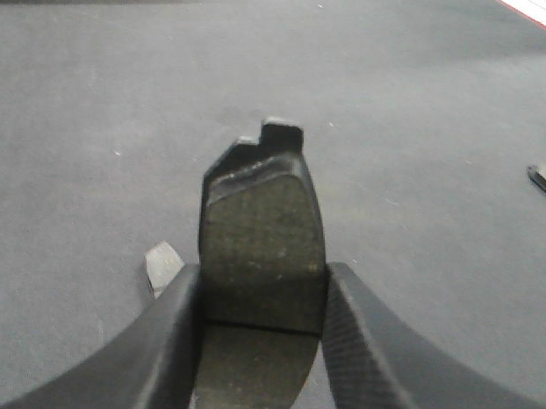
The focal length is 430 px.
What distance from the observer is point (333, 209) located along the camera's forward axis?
0.472 m

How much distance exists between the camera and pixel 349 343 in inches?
3.78

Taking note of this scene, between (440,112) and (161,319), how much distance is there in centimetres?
62.5

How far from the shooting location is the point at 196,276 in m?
0.121

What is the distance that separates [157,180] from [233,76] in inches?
9.75

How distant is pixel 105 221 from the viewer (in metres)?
0.424

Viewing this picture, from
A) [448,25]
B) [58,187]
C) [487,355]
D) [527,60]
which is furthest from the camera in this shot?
[448,25]

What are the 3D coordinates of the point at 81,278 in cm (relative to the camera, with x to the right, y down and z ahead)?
(-16.7, 6.4, 37.9)

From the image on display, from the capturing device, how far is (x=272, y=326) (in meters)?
0.128

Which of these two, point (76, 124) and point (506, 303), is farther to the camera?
point (76, 124)

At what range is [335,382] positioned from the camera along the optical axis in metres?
0.107

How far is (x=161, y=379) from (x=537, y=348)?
0.409 meters

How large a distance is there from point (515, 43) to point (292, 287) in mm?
929

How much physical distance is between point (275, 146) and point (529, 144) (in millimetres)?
600

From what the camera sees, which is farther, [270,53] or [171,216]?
[270,53]

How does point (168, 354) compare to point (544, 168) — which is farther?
point (544, 168)

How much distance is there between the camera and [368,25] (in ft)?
2.741

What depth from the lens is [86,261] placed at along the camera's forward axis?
1.282ft

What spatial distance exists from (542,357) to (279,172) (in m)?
0.377

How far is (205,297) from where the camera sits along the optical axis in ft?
0.409

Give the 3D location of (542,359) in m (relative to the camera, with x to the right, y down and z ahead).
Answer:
(0.230, 0.132, 0.381)

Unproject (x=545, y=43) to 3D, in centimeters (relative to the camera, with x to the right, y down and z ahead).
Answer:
(54.4, -32.2, 86.6)

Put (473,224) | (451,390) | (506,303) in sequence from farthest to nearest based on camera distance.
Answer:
(473,224)
(506,303)
(451,390)
